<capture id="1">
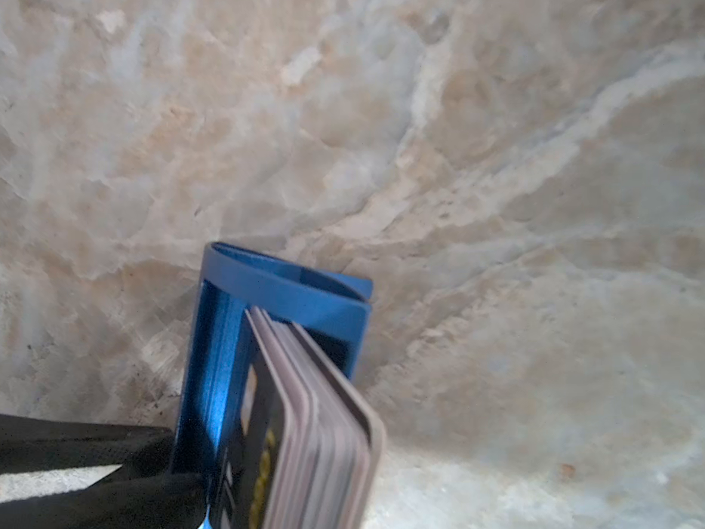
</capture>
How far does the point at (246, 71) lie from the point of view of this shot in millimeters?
110 mm
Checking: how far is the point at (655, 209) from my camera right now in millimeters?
112 mm
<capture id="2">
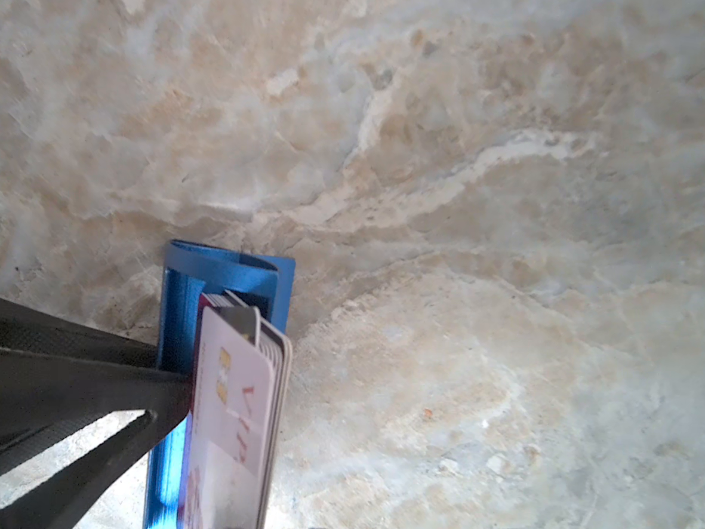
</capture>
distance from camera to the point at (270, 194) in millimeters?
142 mm
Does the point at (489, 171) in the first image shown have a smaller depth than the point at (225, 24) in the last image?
yes
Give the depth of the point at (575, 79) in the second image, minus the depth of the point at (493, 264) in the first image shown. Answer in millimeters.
37 mm
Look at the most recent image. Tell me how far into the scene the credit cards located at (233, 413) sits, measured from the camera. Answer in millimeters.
88 mm
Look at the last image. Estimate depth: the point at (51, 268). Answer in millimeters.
135 mm
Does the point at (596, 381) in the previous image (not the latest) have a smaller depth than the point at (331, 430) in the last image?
yes
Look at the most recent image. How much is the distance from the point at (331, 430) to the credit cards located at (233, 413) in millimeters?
71 mm
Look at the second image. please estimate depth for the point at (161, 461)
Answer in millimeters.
133 mm
